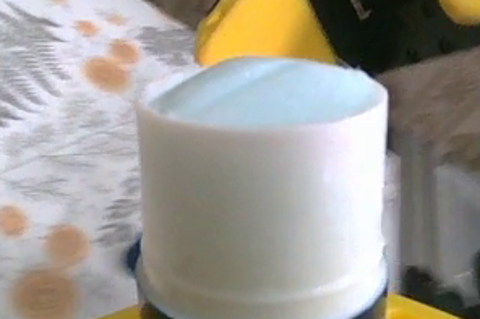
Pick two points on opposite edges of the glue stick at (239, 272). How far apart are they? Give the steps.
Physical span: about 2.2 cm
Edges: (138, 272), (385, 272)
Span in the image = 385 - 138 = 247 px
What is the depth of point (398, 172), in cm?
67.7
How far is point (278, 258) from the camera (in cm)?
4.9
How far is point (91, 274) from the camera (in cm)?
40.4
